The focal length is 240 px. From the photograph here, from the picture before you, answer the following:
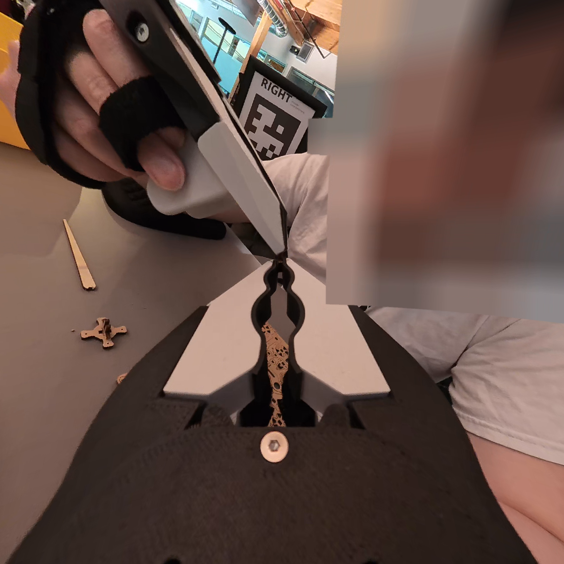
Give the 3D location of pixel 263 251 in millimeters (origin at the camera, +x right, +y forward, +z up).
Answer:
(-87, 1137, 146)

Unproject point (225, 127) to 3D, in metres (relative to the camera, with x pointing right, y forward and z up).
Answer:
(-0.024, 0.100, 0.065)

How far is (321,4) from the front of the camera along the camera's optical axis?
435.9cm

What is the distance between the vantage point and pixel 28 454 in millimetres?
124

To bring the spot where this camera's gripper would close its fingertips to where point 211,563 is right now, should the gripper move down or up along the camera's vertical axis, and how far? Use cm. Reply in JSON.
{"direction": "down", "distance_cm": 5.8}

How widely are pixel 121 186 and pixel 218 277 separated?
0.188 metres

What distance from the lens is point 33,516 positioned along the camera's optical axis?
11.1 centimetres

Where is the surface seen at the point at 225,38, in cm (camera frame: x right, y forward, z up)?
(-117.3, 488.2, 501.5)

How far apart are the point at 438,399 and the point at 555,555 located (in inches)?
9.72

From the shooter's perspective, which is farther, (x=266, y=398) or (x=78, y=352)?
(x=266, y=398)

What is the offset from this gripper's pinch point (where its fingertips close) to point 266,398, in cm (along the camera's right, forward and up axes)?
(-1.4, 7.6, -12.6)

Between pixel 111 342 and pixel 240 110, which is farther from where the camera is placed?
pixel 240 110

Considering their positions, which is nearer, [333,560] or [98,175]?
[333,560]

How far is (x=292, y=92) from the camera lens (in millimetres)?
674

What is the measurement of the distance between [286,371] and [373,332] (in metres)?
0.207

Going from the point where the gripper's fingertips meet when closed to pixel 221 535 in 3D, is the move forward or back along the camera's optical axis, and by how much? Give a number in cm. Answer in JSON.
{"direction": "back", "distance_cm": 11.3}

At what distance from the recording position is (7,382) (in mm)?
139

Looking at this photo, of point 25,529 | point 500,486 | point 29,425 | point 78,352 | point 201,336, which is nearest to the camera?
point 201,336

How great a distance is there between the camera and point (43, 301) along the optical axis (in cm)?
18.3

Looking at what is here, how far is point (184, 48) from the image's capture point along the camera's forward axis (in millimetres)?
101

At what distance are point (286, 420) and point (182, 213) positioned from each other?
0.320 metres

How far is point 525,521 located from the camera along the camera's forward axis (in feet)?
0.621

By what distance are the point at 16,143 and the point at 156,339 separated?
0.326m

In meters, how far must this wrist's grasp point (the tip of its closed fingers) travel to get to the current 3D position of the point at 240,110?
0.759

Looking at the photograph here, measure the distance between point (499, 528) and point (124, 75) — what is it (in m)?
0.178

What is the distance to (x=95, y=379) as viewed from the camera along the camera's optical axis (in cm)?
16.4

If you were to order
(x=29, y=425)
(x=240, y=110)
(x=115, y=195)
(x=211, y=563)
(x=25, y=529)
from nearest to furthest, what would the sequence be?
(x=211, y=563), (x=25, y=529), (x=29, y=425), (x=115, y=195), (x=240, y=110)
